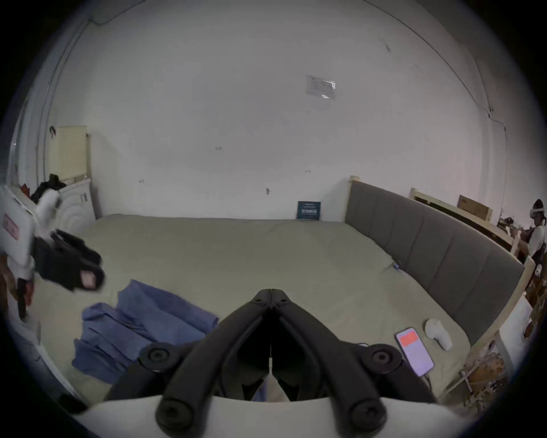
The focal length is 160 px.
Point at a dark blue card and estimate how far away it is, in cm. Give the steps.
Location: (308, 210)
Opposite edges: (297, 209), (320, 211)
Span in pixels = sqrt((320 - 297)^2 + (211 - 209)^2) = 23 px
Actual span: about 17.6 cm
Distance from the camera = focal length * actual span / span in pixels = 160 * 17.6 / 23 = 122.4 cm
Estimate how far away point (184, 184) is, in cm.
100.6
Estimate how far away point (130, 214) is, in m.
1.008
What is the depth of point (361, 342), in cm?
29.8
